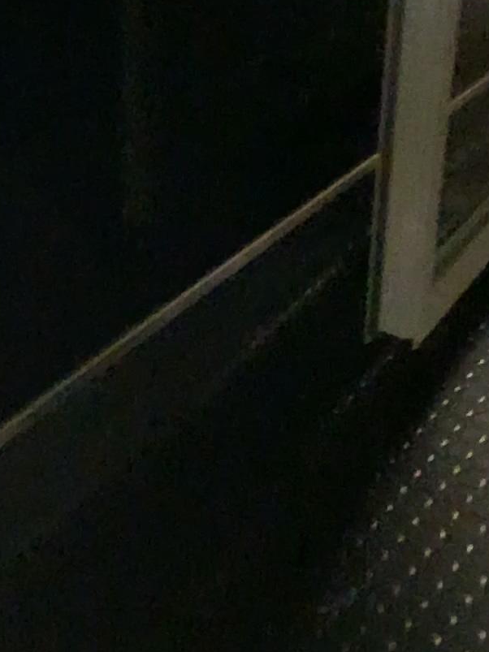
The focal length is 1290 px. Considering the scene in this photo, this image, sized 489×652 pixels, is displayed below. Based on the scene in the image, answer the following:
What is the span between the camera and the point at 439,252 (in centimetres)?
189

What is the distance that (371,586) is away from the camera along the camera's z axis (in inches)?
62.2

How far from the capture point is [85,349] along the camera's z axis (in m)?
1.60

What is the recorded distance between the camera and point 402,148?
1630mm

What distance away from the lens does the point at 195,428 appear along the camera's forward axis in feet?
5.87
